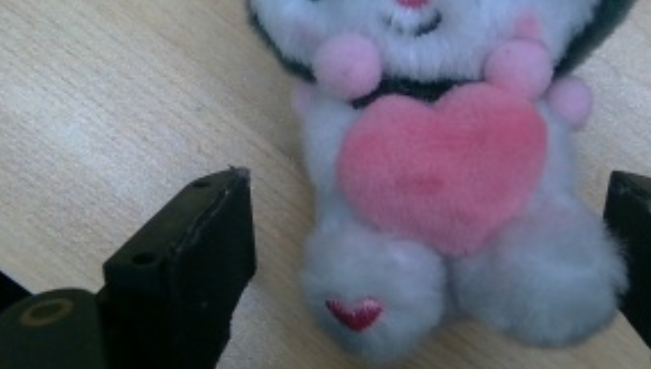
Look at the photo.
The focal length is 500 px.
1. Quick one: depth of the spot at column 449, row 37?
7.3 cm
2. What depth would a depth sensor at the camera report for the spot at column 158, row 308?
6.8 cm
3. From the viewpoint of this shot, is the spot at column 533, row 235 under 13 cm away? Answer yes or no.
Yes
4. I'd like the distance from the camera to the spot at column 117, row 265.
6.7 cm
